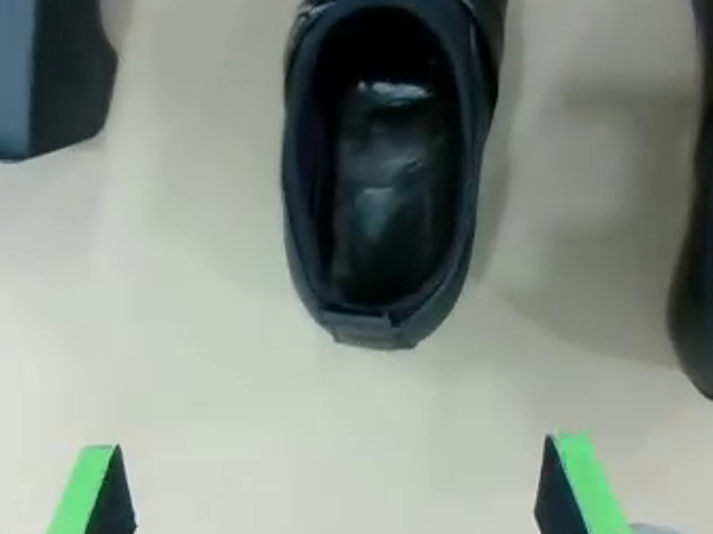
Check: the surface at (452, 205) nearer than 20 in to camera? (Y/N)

Y

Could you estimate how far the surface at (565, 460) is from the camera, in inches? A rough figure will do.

Roughly 5 in

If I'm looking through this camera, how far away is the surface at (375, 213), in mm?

Roughly 273 mm

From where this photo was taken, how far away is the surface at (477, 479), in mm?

Roughly 347 mm

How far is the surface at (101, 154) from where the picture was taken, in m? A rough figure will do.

Roughly 0.37 m

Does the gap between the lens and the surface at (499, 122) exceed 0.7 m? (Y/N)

N

